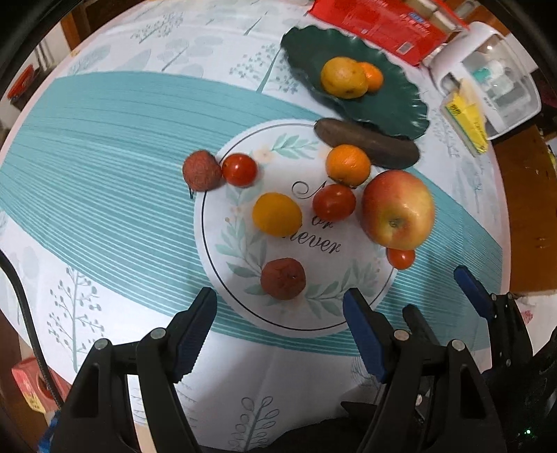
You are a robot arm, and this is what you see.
Which one is more distant from the lens: the point at (209, 250) or the point at (398, 298)? Reply in plain English. Depth comparison of the point at (209, 250) and the point at (398, 298): the farther is the point at (398, 298).
How far from the camera would you say the point at (375, 129) is (cm)? Reply in plain English. The point at (375, 129) lies at roughly 19.4 cm from the camera.
Say the depth of the point at (164, 96). Use cm. Reply in plain English. Relative to the camera, the point at (164, 96) sits at a depth of 16.7 cm.
Is the point at (224, 313) farther from the camera than the point at (298, 77), or is it the other way around? Reply in plain English. Comparing how far the point at (224, 313) and the point at (298, 77) are from the camera, the farther is the point at (298, 77).
Estimate the distance between the camera and the point at (424, 199). Use cm. Reply in plain English. The camera is separated from the point at (424, 199) by 13.3 cm.
